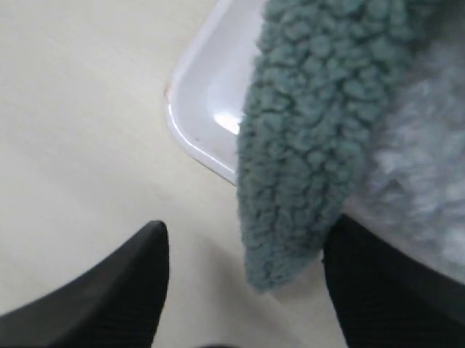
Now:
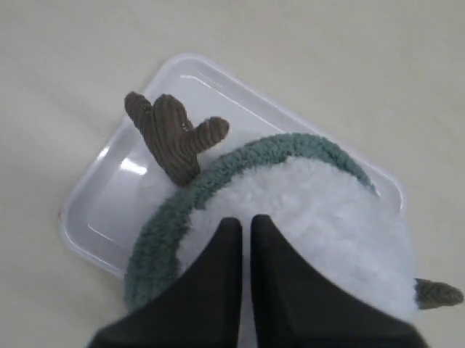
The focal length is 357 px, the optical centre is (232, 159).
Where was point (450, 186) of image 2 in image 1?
out of view
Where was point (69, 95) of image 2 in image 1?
out of view
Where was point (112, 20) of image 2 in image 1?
out of view
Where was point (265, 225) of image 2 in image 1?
on the gripper
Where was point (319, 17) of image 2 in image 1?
out of view
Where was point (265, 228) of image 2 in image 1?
on the gripper
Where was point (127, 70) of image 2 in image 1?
out of view
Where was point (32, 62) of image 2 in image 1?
out of view
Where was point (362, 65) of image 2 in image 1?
out of view
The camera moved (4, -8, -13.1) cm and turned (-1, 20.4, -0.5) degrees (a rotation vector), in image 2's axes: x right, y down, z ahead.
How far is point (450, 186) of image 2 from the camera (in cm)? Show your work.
Same point in image 1: out of view, so can't triangulate
Depth ~ 36.4 cm
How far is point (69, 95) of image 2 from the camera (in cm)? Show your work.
Same point in image 1: out of view, so can't triangulate
Depth ~ 30.6 cm
